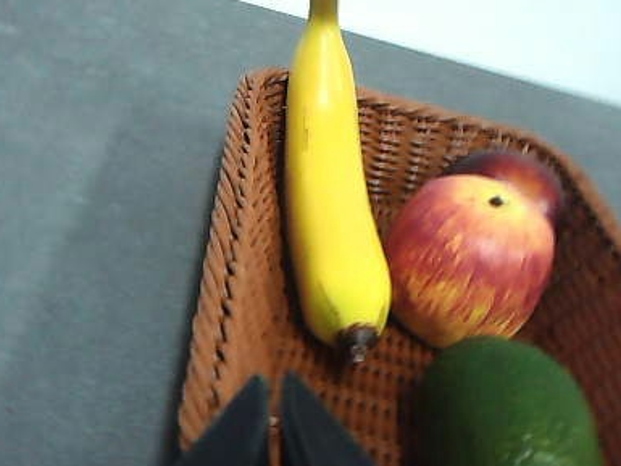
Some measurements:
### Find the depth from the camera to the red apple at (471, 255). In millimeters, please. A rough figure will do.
297 mm

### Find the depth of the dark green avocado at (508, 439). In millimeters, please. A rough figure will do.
228 mm

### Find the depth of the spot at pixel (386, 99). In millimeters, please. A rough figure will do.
412 mm

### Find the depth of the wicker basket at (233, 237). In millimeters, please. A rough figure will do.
262 mm

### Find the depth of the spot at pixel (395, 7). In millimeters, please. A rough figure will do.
701 mm

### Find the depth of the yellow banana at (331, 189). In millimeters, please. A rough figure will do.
327 mm

